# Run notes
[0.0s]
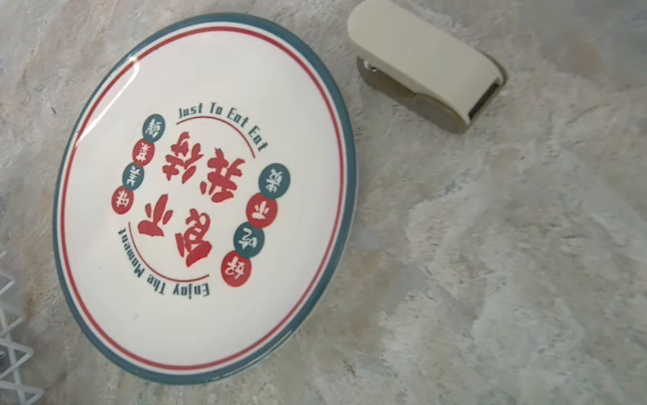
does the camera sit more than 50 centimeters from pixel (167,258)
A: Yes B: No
B
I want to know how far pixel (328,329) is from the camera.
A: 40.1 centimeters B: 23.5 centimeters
B
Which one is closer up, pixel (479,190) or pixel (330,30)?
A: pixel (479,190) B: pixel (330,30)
A
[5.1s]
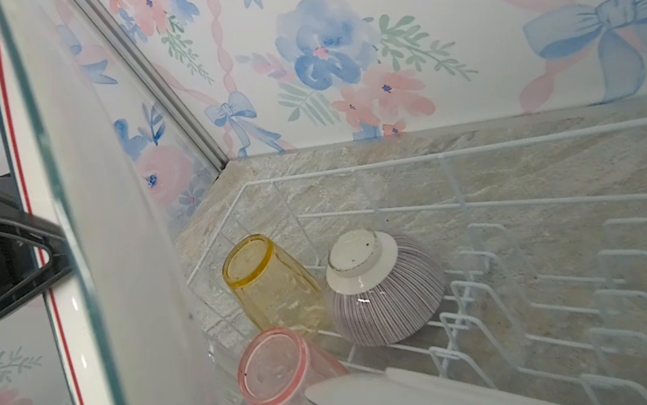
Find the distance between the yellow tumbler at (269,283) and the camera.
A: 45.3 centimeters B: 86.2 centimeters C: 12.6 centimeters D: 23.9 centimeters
A
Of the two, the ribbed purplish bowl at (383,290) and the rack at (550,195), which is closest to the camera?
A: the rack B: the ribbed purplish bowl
B
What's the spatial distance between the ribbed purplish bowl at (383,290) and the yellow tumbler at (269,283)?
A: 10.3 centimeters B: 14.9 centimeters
A
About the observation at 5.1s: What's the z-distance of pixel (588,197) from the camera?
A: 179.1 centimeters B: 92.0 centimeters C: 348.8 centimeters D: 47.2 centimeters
D
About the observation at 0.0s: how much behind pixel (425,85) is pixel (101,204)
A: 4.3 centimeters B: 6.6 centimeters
B
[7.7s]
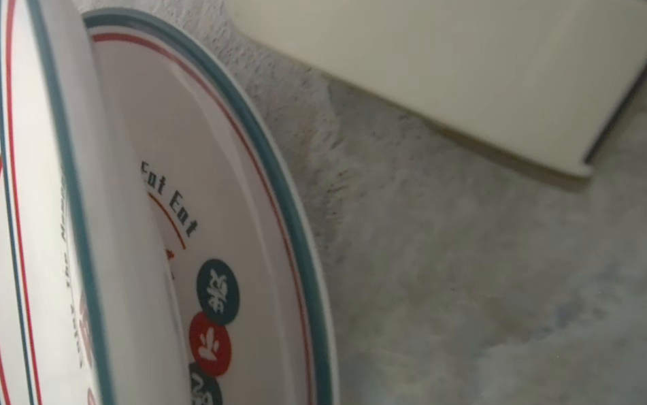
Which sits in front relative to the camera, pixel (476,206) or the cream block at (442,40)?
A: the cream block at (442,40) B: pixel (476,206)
A
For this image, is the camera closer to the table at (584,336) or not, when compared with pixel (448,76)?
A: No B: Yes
A
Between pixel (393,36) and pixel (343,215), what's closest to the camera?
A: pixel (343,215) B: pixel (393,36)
B
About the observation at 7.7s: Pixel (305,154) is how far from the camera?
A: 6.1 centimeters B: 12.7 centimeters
B
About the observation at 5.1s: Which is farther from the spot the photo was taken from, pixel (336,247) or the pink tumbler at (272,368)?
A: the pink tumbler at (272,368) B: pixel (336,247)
B
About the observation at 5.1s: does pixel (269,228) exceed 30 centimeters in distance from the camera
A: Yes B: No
A
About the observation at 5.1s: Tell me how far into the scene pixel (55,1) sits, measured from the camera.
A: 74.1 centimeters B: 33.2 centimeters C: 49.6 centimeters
A
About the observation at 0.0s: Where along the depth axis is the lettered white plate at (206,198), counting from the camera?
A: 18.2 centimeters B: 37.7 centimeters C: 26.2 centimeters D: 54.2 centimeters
C
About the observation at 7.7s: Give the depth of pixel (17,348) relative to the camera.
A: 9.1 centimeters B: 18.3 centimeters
B
